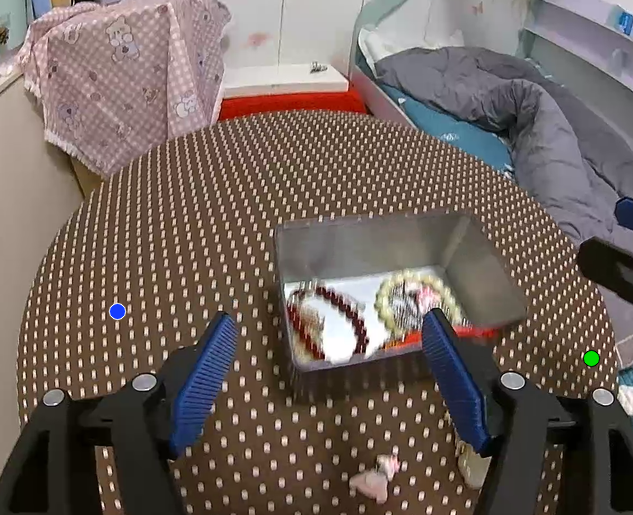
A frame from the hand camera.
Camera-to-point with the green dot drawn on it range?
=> The camera is 21.5 centimeters from the point with the green dot drawn on it.
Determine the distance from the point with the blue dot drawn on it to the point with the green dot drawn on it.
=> They're about 39.5 centimeters apart.
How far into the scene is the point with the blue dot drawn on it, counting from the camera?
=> Somewhere near 22.6 centimeters.
